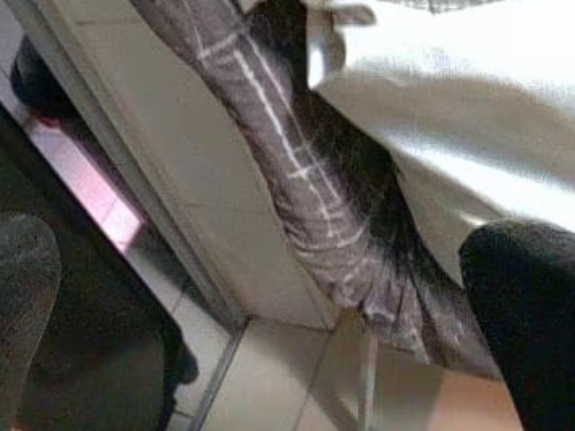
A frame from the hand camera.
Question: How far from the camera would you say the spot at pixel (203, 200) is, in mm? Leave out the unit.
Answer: 788

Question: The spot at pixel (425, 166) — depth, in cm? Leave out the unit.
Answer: 35.2

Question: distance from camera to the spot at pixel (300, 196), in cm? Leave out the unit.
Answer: 42.6

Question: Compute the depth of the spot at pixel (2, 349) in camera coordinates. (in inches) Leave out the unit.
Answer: 3.1

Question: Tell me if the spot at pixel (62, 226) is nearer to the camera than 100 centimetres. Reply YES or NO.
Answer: YES.

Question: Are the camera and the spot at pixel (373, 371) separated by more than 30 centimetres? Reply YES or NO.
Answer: YES.

